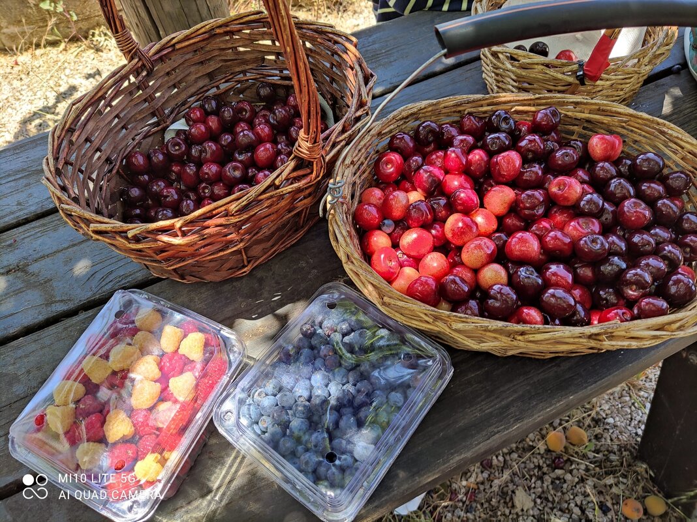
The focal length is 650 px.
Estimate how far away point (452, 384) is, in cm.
52.1
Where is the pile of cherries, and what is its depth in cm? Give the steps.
Location: (212, 155)
Endpoints: (124, 211), (297, 108)
Apparent span = √((297 − 124)² + (211 − 108)²) = 201 px
Physical span ≈ 19.5 cm
Distance = focal length × physical span ÷ apparent span = 650 × 19.5 ÷ 201 = 63.1 cm
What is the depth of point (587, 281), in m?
0.523
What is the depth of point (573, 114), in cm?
59.1
